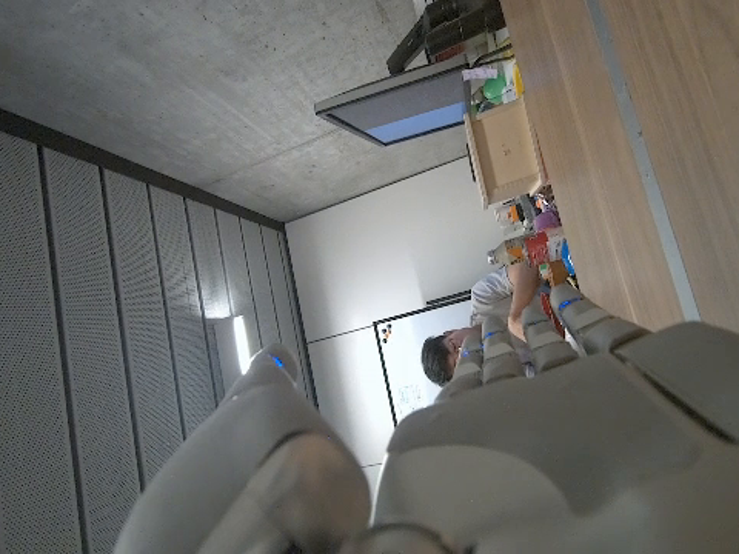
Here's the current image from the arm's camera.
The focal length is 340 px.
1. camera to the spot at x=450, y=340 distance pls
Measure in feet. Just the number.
4.2
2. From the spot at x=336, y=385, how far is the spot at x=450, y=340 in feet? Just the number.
4.7
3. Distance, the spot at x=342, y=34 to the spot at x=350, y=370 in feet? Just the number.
6.0
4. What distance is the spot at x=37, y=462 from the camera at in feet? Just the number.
3.8
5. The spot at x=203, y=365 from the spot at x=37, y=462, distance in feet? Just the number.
2.2
